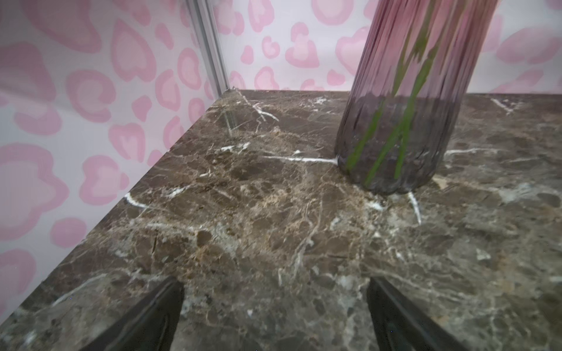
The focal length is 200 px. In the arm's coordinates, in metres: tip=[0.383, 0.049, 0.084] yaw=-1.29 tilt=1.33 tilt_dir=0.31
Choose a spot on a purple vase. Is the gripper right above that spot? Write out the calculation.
Purple vase: at (402, 115)
Spot straight below the gripper: (283, 328)
Error right in the picture ≈ 0.104 m
Error up in the picture ≈ 0.106 m
Picture right, in the arm's axes = (cos(yaw), sin(yaw)) = (cos(-1.29), sin(-1.29)) = (0.277, -0.961)
Picture up, in the arm's axes = (-sin(yaw), cos(yaw)) = (0.961, 0.277)
Move = error right × picture right + error up × picture up = 0.104 × (0.277, -0.961) + 0.106 × (0.961, 0.277) = (0.131, -0.071) m
Target = tip + move = (0.383, 0.049) + (0.131, -0.071) = (0.514, -0.022) m
Length of the move = √(0.131² + (-0.071)²) = 0.149 m
Lined up (within 0.02 m)? 0.149 ≥ 0.02, so no
